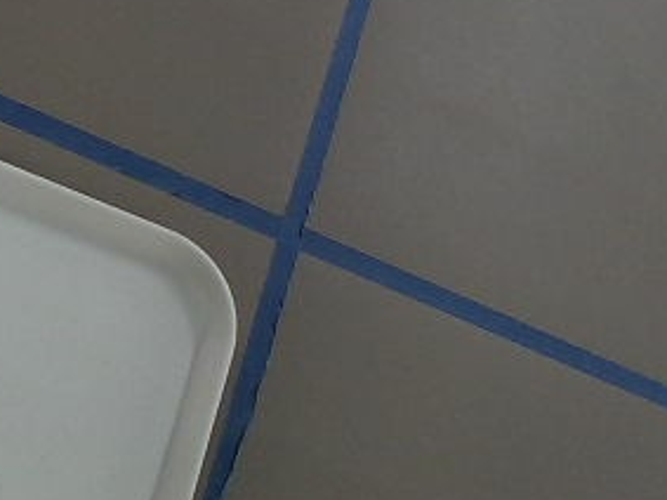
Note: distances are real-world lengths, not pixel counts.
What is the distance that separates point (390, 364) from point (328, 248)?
2.01 inches

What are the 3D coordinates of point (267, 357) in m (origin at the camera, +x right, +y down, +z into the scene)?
(-0.025, 0.040, 0.408)

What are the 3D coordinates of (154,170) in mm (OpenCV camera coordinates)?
(-67, -30, 409)

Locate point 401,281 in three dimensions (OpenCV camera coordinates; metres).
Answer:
(0.027, 0.013, 0.443)

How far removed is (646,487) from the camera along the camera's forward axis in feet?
1.531

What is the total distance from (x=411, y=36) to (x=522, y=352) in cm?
14.5

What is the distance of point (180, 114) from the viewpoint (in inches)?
16.55

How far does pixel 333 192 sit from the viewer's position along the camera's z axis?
44.1 centimetres

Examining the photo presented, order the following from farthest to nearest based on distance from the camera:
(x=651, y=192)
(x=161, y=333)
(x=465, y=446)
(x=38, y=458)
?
1. (x=651, y=192)
2. (x=465, y=446)
3. (x=161, y=333)
4. (x=38, y=458)

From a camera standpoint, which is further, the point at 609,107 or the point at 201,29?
the point at 609,107

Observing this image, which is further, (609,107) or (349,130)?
(609,107)

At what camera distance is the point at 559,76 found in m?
0.513

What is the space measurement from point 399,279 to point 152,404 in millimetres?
116

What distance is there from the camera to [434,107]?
47.5 cm

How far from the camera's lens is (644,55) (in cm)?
54.1

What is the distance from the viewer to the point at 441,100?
47.8cm

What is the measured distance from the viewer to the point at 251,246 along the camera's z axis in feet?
1.370

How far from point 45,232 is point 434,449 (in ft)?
0.554

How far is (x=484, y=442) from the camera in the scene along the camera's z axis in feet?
1.439

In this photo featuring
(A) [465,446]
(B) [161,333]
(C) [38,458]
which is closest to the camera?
(C) [38,458]

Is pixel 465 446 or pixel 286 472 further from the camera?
pixel 465 446

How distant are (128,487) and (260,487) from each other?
0.049 m

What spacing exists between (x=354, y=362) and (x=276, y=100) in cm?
11.0
